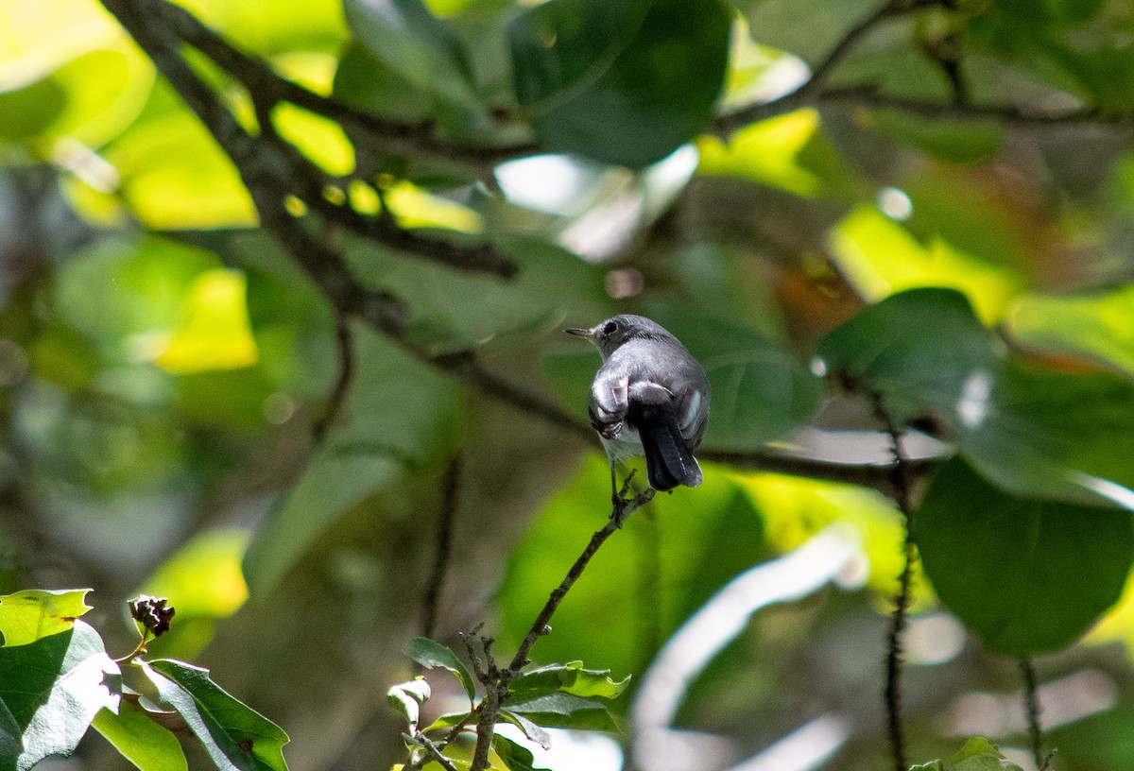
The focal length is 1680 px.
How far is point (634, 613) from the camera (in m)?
1.163
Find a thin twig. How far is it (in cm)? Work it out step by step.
Location: (442, 543)
Endpoints: (426, 636), (458, 450)
Apparent size = √((458 − 426)² + (636 − 450)²) = 189 px
True size ≈ 11.8 cm
Distance = focal length × true size ÷ apparent size = 1680 × 11.8 ÷ 189 = 104.9 cm
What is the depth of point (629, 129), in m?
1.081
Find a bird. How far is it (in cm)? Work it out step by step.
Location: (647, 401)
Endpoints: (620, 316), (675, 487)
Apparent size = √((675 − 620)² + (487 − 316)²) = 180 px
True size ≈ 8.0 cm
Distance = focal length × true size ÷ apparent size = 1680 × 8.0 ÷ 180 = 74.7 cm
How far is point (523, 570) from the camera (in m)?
1.258
